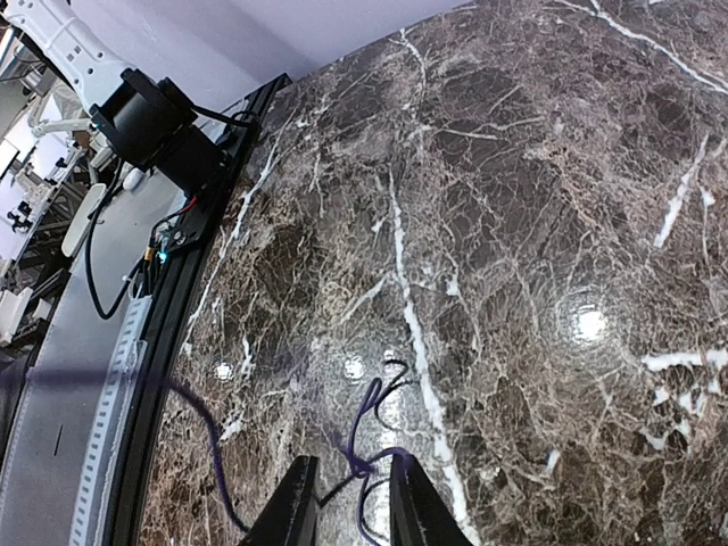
Q: what depth is the point at [65, 176] at
Round it.
A: About 271 cm
Q: need distance the point at [39, 251] to the point at [615, 279]
Round it.
A: About 368 cm
Q: Is the point at [24, 222] less than 100 cm from the camera? (yes/no)
A: No
Q: What's the camera depth reading for the point at [615, 279]? Round it.
A: About 14 cm
Q: In terms of depth, which comes first from the camera: the point at [622, 166] or the point at [231, 91]?
A: The point at [622, 166]
